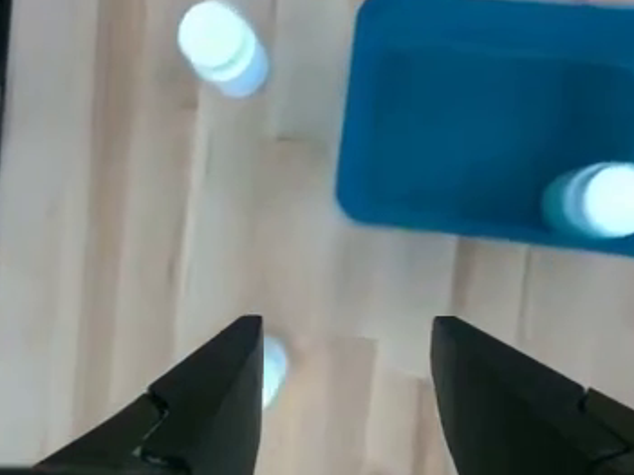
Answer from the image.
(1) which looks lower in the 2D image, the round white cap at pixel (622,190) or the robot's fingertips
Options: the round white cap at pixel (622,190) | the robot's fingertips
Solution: the robot's fingertips
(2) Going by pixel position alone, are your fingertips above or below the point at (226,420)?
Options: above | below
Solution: above
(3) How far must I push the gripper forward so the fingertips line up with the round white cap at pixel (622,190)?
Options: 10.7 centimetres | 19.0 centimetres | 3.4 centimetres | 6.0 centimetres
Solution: 19.0 centimetres
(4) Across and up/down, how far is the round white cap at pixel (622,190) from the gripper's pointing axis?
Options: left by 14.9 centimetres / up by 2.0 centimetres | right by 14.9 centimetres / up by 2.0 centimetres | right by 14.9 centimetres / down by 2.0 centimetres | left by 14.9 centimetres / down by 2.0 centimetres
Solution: right by 14.9 centimetres / down by 2.0 centimetres
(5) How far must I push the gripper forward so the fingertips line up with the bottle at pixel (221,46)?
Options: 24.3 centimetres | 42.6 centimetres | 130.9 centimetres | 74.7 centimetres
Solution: 24.3 centimetres
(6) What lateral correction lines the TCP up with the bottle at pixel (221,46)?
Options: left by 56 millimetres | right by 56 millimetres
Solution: left by 56 millimetres
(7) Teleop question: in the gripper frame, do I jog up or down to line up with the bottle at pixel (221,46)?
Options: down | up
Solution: up
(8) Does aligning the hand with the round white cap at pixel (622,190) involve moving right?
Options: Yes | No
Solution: Yes
